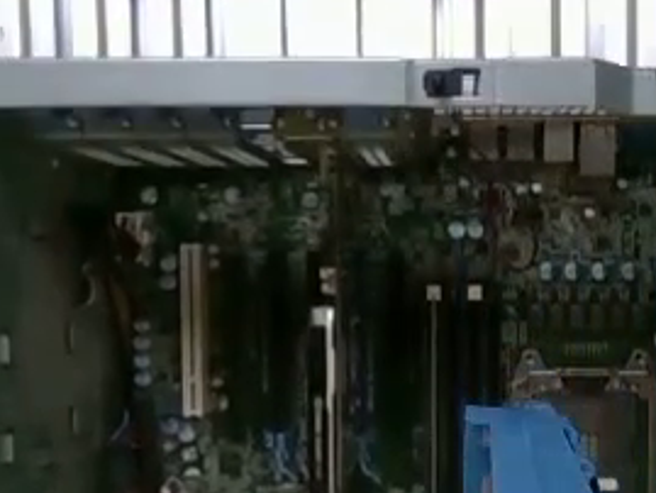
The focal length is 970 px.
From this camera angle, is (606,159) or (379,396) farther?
(379,396)

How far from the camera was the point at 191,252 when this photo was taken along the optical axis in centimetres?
49.9

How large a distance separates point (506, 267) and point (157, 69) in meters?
0.210

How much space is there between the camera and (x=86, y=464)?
46.2cm

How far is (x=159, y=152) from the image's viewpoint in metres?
0.445

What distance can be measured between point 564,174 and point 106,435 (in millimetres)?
261

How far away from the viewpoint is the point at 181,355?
1.650ft

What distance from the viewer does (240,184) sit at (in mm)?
507

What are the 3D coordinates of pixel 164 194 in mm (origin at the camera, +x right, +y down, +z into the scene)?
(-81, -25, 509)

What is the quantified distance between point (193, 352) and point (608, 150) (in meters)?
0.228

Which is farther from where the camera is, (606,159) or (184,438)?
(184,438)

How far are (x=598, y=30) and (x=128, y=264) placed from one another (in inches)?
10.61

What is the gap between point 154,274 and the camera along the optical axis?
1.657 feet

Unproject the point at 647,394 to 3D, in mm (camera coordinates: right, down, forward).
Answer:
(164, 75, 476)

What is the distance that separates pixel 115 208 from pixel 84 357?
0.078 meters

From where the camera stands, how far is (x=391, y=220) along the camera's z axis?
0.496 meters

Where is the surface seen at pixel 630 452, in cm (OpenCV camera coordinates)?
(15.5, 10.5, 47.5)

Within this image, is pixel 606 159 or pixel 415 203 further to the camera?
pixel 415 203

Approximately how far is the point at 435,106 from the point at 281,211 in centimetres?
17.4

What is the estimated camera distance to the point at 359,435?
0.492 metres

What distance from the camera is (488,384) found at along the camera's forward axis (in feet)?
1.587
